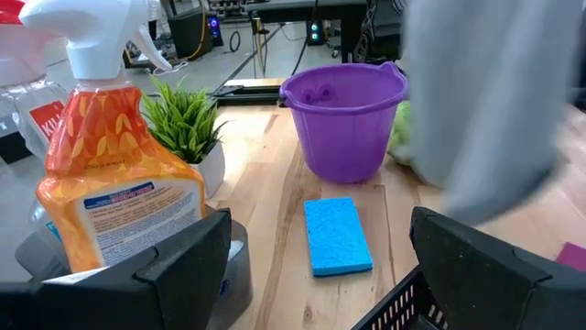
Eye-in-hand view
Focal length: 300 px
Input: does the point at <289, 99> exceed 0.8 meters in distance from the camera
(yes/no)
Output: No
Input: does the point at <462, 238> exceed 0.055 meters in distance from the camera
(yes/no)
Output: Yes
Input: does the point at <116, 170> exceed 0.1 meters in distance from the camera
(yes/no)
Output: Yes
